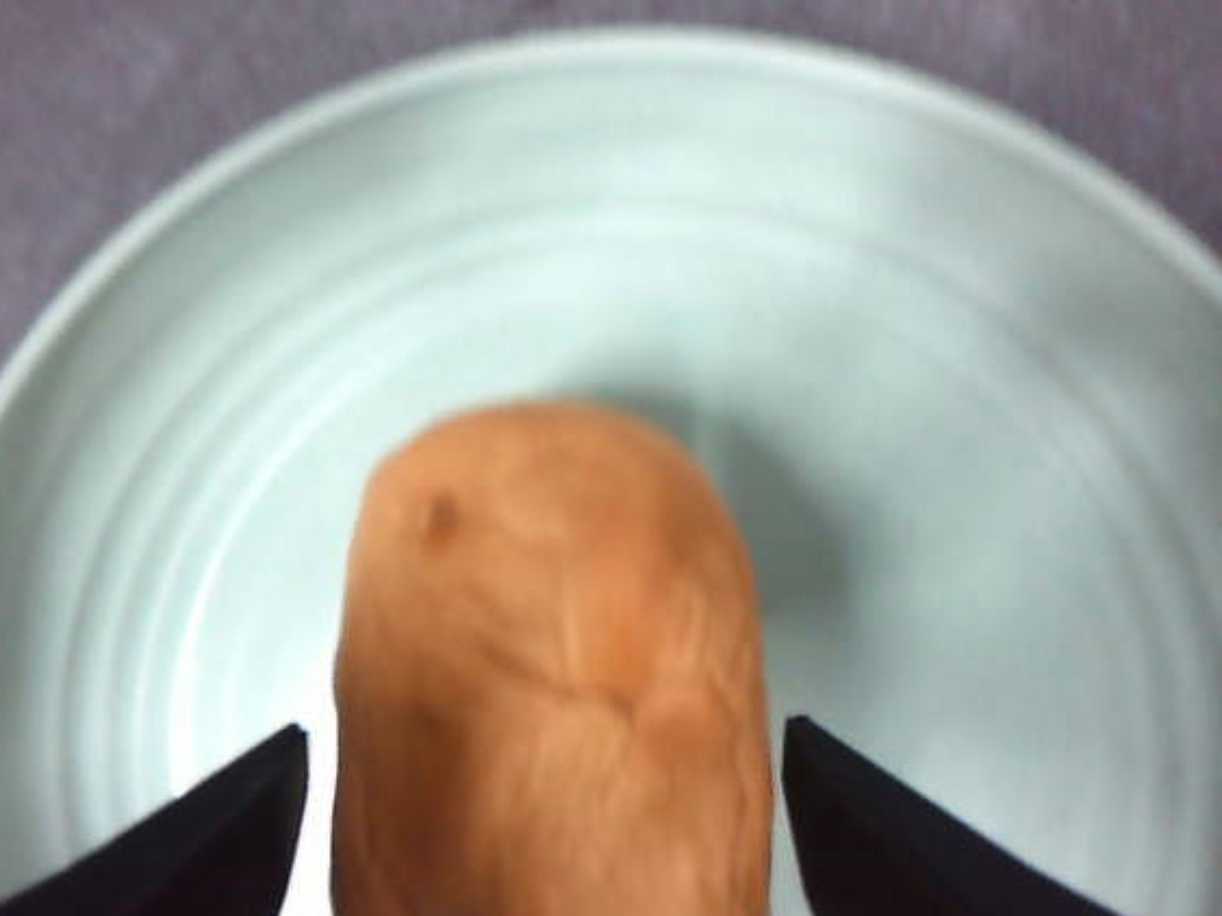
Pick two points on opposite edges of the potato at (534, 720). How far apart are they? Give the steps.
Physical span ≈ 4.7 cm
Opposite edges: (339, 720), (767, 720)
Apparent span = 767 - 339 = 428 px
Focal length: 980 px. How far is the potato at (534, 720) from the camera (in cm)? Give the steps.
Distance from the camera = focal length * physical span / apparent span = 980 * 4.7 / 428 = 10.8 cm
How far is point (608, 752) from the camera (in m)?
0.098
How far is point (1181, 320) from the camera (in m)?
0.122
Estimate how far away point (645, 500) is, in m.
0.110
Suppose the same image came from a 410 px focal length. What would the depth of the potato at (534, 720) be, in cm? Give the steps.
Distance from the camera = focal length * physical span / apparent span = 410 * 4.7 / 428 = 4.5 cm
